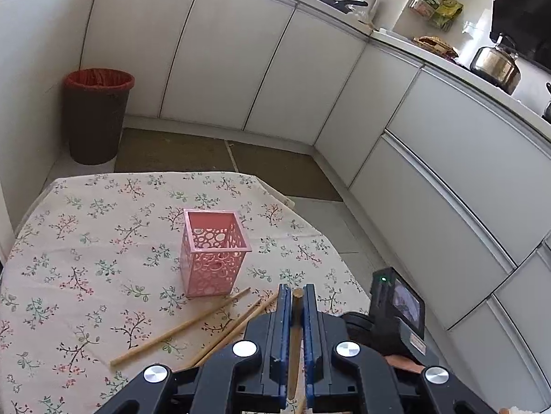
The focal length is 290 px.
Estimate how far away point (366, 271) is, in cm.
102.6
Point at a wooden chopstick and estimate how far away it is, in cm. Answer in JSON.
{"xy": [132, 352], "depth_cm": 27.3}
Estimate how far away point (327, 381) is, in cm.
6.9
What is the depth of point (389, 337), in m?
0.23
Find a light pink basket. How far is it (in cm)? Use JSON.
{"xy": [215, 258], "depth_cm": 33.8}
